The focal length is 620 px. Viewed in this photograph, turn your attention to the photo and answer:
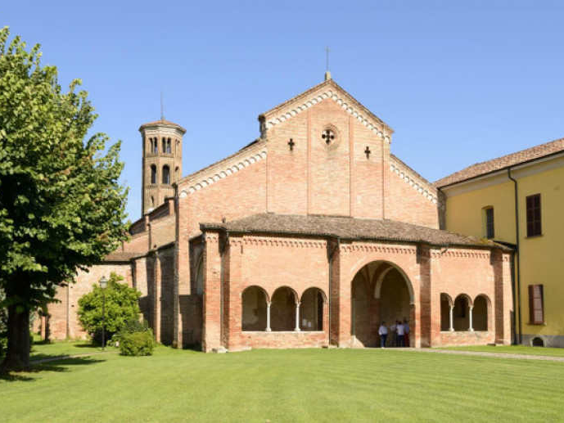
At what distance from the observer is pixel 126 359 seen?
2480 cm

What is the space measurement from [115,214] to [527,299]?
21591 mm

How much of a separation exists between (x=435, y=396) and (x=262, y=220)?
1882 centimetres

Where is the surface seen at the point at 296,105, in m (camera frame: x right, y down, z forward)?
(0.82, -5.85, 34.40)

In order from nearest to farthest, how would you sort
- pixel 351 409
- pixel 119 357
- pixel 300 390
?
pixel 351 409
pixel 300 390
pixel 119 357

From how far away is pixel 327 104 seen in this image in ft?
115

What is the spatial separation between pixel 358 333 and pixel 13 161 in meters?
22.4

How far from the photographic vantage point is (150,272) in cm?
3755

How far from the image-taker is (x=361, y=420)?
34.4 ft

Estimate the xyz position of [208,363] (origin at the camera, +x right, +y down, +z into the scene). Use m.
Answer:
(-2.50, 5.18, 21.15)

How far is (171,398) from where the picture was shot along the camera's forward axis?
13290 millimetres

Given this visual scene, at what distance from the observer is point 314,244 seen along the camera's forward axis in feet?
97.4

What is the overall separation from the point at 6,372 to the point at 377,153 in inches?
921

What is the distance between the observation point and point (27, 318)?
2206 cm

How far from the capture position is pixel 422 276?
31197mm

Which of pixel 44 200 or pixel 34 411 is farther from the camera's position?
pixel 44 200

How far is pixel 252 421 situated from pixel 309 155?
982 inches

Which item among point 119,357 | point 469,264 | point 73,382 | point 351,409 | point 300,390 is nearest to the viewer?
point 351,409

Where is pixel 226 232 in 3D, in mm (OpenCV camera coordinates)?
(-2502, 957, 27964)

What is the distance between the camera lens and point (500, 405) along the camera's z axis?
467 inches

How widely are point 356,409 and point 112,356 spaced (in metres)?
18.1

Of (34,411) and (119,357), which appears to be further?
(119,357)
